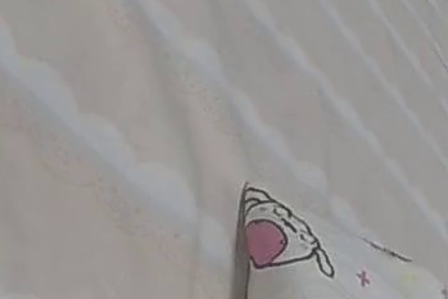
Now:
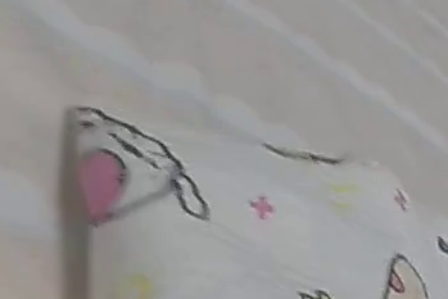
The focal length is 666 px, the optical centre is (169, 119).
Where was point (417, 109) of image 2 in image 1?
out of view
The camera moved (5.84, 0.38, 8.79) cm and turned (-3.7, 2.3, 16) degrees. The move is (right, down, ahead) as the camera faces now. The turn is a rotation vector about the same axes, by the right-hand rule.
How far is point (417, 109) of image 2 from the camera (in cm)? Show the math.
Match in image 1: out of view, so can't triangulate
Estimated depth ≈ 39.0 cm
